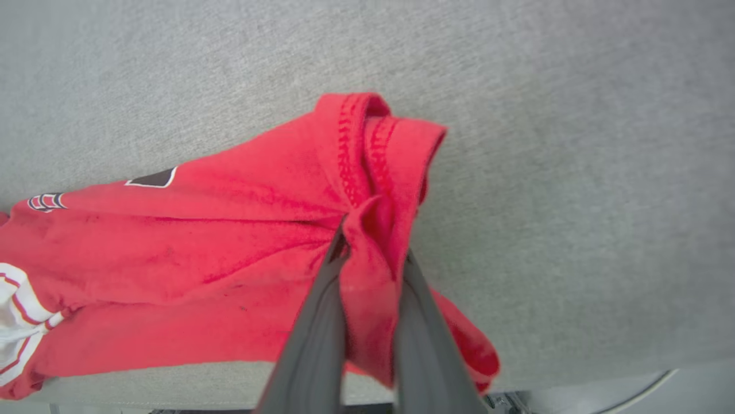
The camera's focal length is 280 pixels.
How far is the shirt near (229, 241) from where the picture was taken?
Answer: 0.149 m
How far is the spot at pixel (254, 375) from where the picture was taken?
Answer: 0.171 m
How far is the spot at pixel (116, 129) from where the picture was taken?
Answer: 0.186 m
How far is the spot at pixel (306, 95) from where the picture was taken?
Answer: 0.148 m
How far is the spot at pixel (269, 249) from where the picture was taken?
Answer: 0.142 m
How far is the spot at pixel (512, 214) from where the picture was taken?
Answer: 0.126 m
So how far away from us is the spot at pixel (525, 374) in this picture?
Answer: 0.128 m
Give me the depth of the spot at pixel (440, 58).
Answer: 0.131 m
